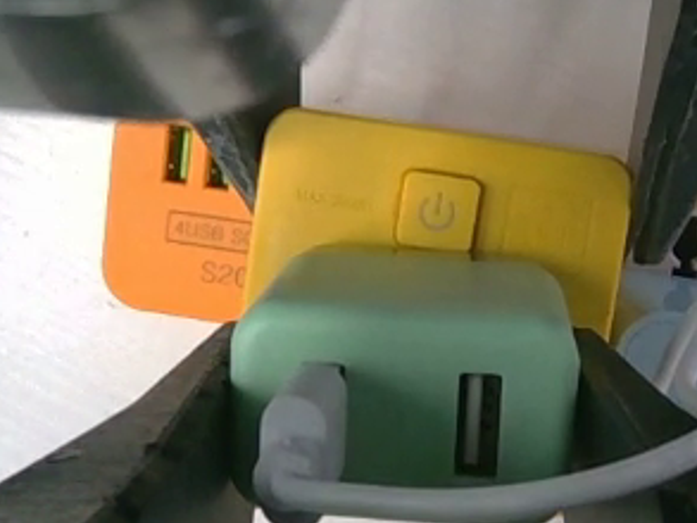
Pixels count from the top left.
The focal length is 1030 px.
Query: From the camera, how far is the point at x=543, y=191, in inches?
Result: roughly 6.2 inches
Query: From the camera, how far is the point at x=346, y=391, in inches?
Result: roughly 4.7 inches
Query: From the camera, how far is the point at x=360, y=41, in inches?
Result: roughly 9.7 inches
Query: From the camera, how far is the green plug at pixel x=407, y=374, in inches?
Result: roughly 4.6 inches
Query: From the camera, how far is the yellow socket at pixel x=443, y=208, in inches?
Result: roughly 6.2 inches
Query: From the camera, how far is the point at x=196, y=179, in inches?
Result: roughly 8.6 inches
